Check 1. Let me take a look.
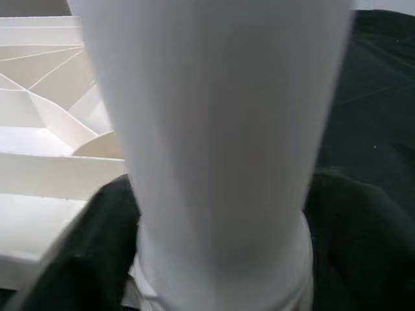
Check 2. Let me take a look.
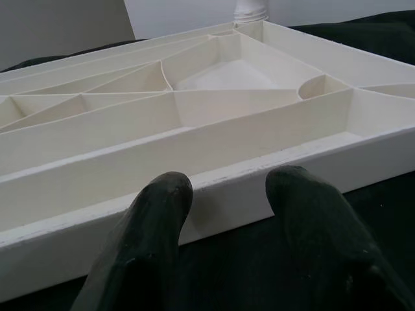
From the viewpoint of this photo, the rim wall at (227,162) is 13.9 centimetres away.
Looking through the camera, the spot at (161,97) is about 17.3 centimetres away.
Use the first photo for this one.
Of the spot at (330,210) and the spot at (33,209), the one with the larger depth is the spot at (33,209).
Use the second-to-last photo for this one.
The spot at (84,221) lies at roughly 6.2 centimetres from the camera.
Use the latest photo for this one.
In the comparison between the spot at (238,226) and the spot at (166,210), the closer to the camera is the spot at (166,210).
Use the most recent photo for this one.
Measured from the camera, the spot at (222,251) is 11.5 centimetres away.
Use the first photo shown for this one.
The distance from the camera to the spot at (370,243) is 6.2 centimetres.
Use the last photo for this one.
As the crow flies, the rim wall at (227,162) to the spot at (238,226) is 3.4 centimetres.
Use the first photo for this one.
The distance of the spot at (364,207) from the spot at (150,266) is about 5.5 centimetres.
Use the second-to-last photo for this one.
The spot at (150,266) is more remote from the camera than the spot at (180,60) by 2.3 centimetres.
